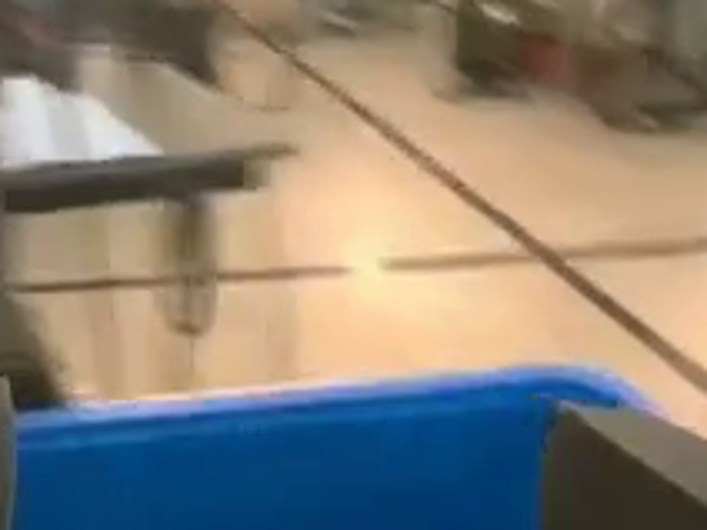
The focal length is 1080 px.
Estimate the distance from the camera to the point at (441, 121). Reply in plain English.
16.0 ft.
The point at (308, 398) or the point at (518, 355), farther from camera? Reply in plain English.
The point at (518, 355) is further away.
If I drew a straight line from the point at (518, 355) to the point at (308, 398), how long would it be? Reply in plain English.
I get 7.9 ft.
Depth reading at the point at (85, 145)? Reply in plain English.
I'd estimate 4.0 ft.
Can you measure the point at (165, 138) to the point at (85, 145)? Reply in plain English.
~0.3 ft
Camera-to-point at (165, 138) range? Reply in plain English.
Roughly 4.1 ft from the viewpoint.
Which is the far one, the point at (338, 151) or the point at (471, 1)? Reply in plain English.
The more distant is the point at (471, 1).
